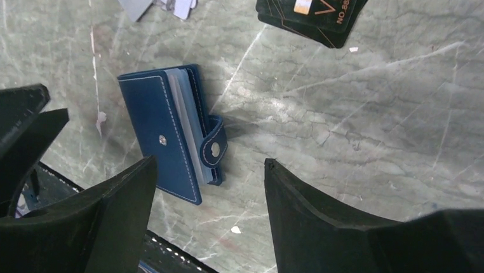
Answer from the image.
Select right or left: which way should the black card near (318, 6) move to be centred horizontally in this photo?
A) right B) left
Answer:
B) left
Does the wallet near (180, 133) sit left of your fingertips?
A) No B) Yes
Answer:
B) Yes
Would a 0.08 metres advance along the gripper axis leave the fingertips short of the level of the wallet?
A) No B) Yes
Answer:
A) No
